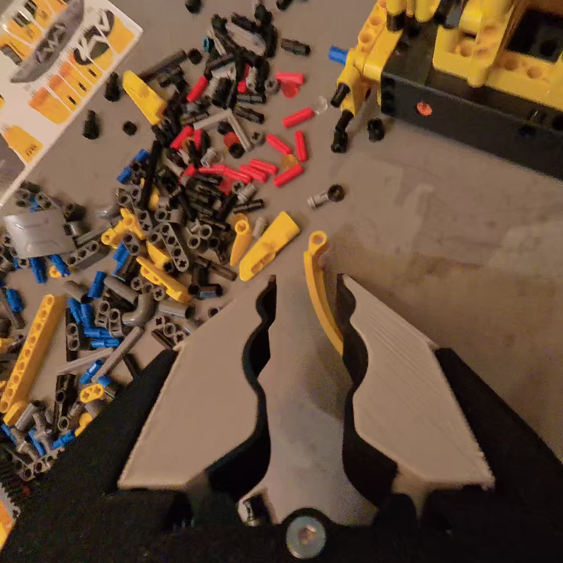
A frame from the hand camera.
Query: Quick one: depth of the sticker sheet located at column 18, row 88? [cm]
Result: 27.7 centimetres
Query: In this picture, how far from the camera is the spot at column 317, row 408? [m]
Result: 0.152 metres
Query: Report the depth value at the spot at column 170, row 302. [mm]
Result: 184 millimetres
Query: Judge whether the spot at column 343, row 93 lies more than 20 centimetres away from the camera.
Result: no
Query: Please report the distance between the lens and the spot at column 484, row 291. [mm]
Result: 140 millimetres
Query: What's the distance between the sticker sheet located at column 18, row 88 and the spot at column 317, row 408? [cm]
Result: 30.4 centimetres
